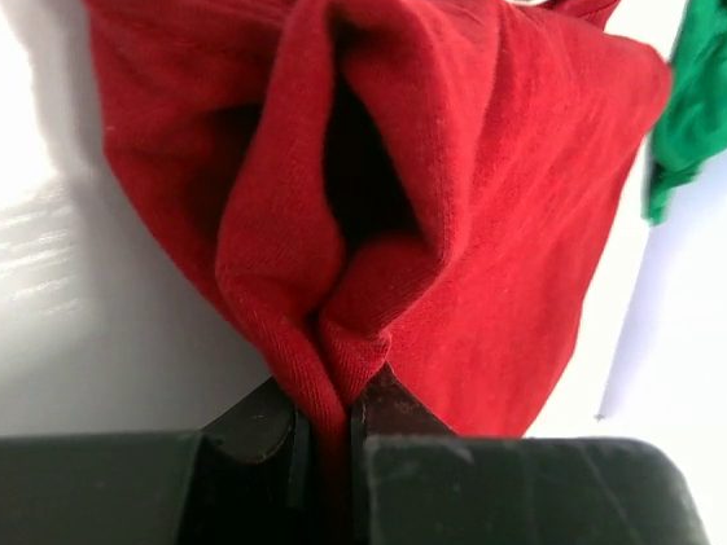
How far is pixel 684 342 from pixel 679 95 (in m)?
0.407

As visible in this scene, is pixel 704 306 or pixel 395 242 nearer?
pixel 395 242

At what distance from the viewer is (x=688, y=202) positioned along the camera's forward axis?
2.205 feet

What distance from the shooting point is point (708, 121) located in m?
0.473

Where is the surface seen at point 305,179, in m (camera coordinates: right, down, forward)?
(-0.011, -0.017, 0.092)

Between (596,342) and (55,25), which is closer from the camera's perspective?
(55,25)

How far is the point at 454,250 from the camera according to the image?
104mm

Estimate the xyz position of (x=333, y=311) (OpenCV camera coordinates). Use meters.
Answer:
(-0.006, 0.008, 0.103)

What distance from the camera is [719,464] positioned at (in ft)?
2.402

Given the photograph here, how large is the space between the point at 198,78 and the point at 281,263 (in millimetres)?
36

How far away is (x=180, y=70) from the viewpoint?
0.292 feet

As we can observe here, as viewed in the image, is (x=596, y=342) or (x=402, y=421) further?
(x=596, y=342)

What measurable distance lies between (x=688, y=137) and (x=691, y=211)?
23.6 centimetres

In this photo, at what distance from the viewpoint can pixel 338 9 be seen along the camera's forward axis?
0.090 meters

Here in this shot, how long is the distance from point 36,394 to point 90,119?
46mm

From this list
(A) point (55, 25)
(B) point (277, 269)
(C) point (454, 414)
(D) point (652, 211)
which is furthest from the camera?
(D) point (652, 211)

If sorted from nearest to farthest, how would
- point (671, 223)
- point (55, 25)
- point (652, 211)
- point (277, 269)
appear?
point (55, 25) < point (277, 269) < point (652, 211) < point (671, 223)

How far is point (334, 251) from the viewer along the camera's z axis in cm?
10.0

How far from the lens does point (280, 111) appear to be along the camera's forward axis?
0.090 m

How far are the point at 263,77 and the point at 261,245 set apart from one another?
0.107 ft

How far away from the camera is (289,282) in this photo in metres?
0.097

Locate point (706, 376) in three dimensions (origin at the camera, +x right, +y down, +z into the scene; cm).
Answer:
(49.2, 14.9, 71.5)

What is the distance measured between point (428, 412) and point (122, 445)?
0.061 m
